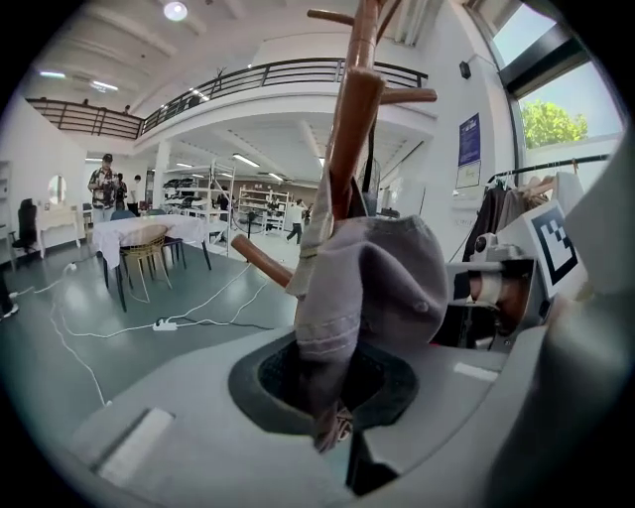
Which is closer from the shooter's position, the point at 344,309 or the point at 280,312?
the point at 344,309

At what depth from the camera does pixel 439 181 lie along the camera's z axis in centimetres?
129.4

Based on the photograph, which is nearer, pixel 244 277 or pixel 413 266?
pixel 413 266

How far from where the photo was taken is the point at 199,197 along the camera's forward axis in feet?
7.821

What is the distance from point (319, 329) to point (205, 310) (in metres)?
1.523

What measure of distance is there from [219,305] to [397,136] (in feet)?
10.857

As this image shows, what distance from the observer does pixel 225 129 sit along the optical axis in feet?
7.750

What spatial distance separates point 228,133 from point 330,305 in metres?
4.129

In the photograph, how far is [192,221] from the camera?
1.463 meters

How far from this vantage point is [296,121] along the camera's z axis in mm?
1920

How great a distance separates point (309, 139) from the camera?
2560mm

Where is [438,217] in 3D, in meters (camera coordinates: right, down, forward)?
(1.272, -0.367, 1.289)

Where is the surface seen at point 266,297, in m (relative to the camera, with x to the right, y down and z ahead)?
(-0.565, 0.504, 1.614)

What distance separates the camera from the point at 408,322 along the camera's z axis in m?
0.092

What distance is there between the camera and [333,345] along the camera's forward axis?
7.0 cm

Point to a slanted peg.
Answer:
(260, 260)

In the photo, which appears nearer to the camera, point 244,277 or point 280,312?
point 280,312

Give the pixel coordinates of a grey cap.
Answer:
(382,274)

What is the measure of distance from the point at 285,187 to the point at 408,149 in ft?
13.392
